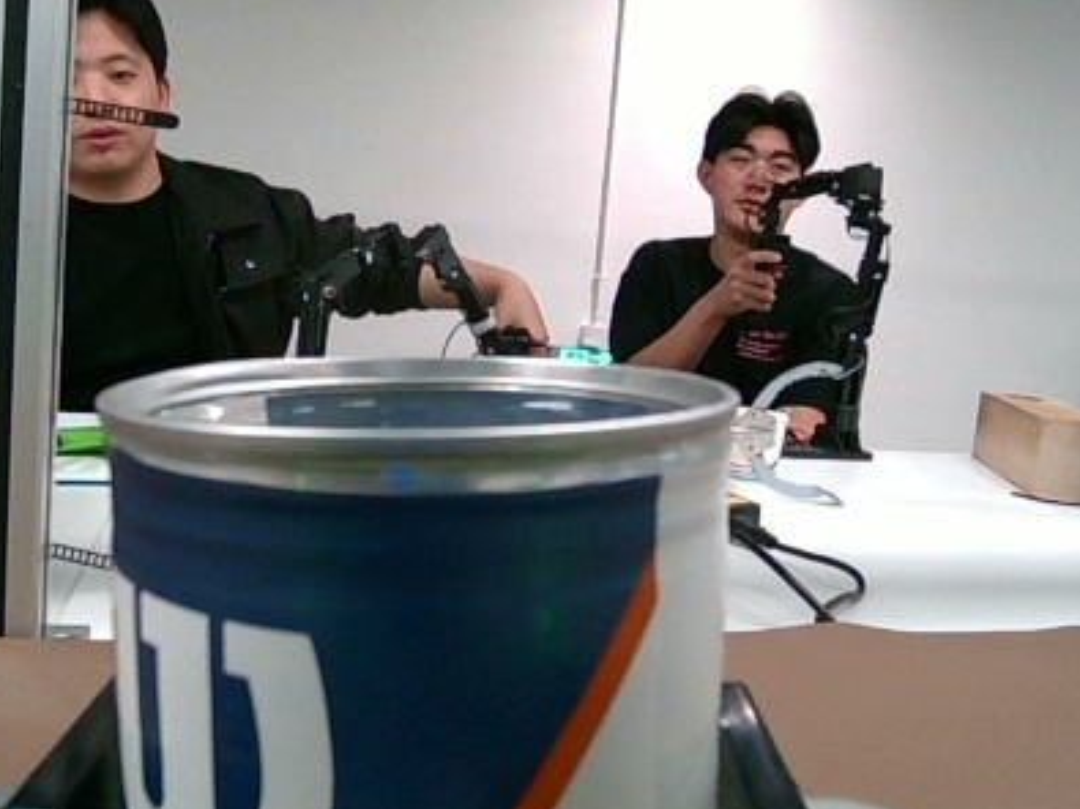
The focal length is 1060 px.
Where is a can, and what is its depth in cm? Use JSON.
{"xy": [419, 599], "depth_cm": 9.9}
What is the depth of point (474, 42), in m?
3.39
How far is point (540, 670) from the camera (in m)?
0.10
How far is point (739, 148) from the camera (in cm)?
165.3
